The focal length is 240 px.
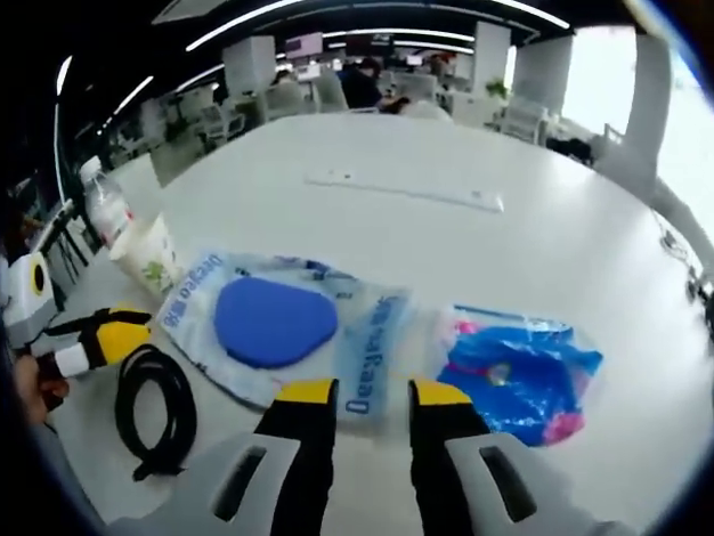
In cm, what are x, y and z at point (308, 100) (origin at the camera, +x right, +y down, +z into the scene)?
(-54.0, -180.0, 211.8)

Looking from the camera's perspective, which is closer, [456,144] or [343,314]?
[343,314]

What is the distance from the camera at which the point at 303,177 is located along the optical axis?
1.212 feet

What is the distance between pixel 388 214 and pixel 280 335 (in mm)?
188

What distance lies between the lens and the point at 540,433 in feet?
0.32

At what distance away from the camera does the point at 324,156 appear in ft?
1.41

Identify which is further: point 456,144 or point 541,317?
point 456,144

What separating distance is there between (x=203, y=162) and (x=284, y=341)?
63.1 cm

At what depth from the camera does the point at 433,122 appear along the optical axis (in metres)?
0.65

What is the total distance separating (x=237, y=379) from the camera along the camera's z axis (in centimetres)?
13.4

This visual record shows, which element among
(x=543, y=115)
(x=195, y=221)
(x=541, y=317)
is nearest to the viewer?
(x=541, y=317)

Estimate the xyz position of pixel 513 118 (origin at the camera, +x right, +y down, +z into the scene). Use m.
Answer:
(1.801, -1.782, 1.977)

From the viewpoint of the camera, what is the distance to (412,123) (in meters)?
0.63

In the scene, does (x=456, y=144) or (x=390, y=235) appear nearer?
(x=390, y=235)

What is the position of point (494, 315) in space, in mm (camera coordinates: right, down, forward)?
(117, 40, 181)

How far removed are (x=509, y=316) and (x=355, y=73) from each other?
7.520 feet

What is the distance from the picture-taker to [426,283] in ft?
0.68

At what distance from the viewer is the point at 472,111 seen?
83.70 inches

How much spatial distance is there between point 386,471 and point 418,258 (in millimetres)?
186

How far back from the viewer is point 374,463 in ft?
0.37

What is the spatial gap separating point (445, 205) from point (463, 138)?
393 millimetres

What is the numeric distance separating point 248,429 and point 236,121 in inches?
148.81

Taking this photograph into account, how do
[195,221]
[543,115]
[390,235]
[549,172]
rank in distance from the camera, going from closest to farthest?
[390,235] → [195,221] → [549,172] → [543,115]
